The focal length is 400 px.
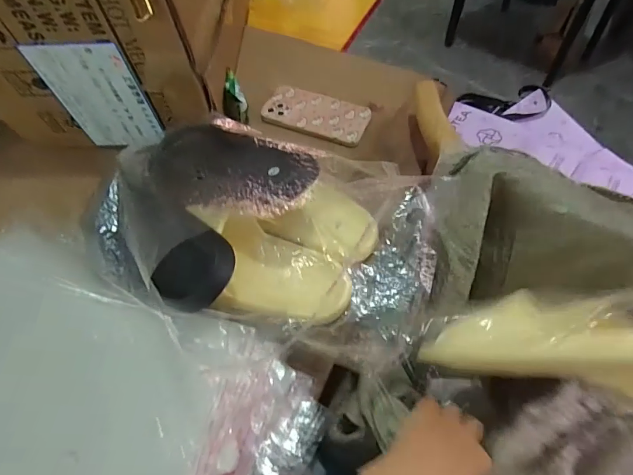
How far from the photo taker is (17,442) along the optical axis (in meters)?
0.382

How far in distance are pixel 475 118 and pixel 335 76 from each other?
0.269 meters

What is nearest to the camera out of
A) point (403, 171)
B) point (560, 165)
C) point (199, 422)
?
point (199, 422)

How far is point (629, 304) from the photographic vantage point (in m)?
0.301

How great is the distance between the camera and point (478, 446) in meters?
0.341

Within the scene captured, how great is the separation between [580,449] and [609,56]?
176.4cm

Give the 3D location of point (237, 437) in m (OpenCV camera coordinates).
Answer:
(-0.070, 0.180, 0.364)

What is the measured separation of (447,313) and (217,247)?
277 millimetres

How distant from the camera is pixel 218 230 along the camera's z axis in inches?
17.45

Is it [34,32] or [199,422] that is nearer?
[199,422]

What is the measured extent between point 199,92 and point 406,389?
0.456 m

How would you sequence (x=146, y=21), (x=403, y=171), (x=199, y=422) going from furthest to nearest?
(x=403, y=171), (x=146, y=21), (x=199, y=422)

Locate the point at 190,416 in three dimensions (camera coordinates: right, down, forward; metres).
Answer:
(-0.114, 0.164, 0.375)

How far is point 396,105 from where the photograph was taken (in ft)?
2.029

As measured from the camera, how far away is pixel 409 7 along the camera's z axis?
1703mm

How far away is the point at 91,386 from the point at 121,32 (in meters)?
0.366

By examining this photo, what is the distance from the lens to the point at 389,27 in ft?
5.503

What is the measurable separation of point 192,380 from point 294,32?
0.725 m

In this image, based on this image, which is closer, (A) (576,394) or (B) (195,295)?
(B) (195,295)

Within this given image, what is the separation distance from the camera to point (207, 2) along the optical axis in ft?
1.668

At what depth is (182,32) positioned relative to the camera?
44.8 cm

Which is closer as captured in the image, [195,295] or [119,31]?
[195,295]

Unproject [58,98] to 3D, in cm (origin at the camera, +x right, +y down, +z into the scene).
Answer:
(-31.6, -17.2, 51.7)
